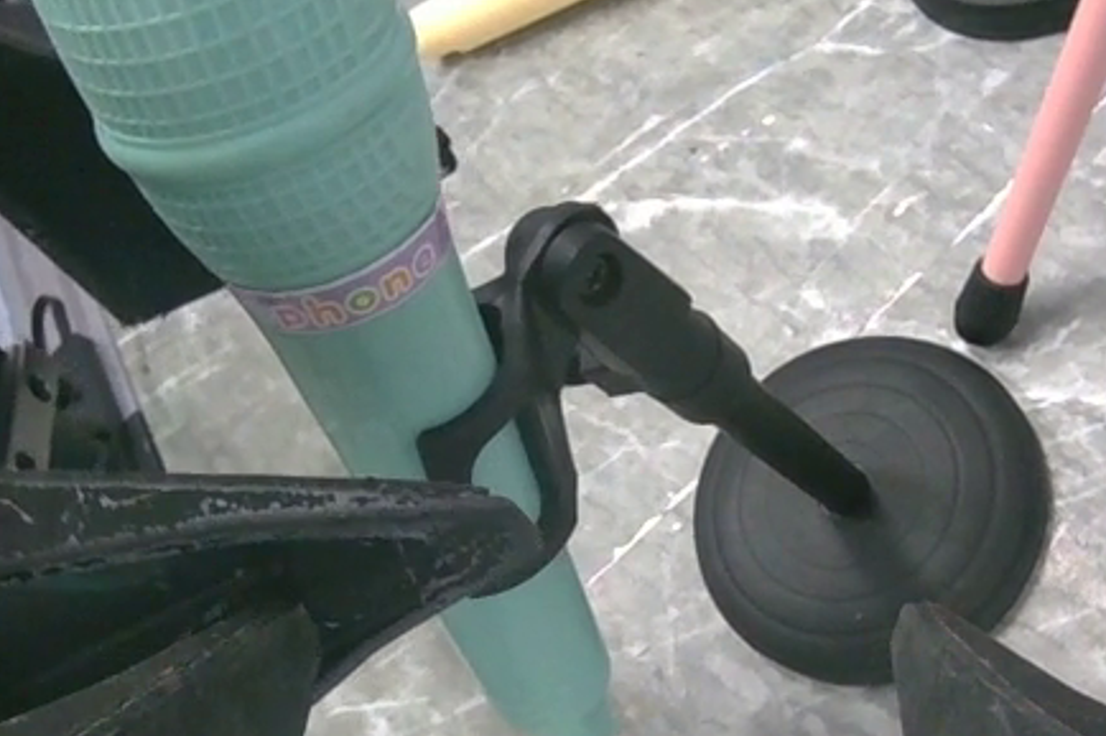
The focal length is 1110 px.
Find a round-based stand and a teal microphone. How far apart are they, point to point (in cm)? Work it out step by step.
Round-based stand: at (811, 571), depth ≈ 34.8 cm
Teal microphone: at (225, 21), depth ≈ 13.1 cm
Gap across the image ≈ 13.2 cm
Depth gap = 34.8 − 13.1 = 21.7 cm
Straight-line distance = √(gap across the image² + depth gap²) = √(13.2² + 21.7²) = 25.4 cm
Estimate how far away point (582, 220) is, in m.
0.207
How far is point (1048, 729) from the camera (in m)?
0.095
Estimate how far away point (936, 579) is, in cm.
33.0
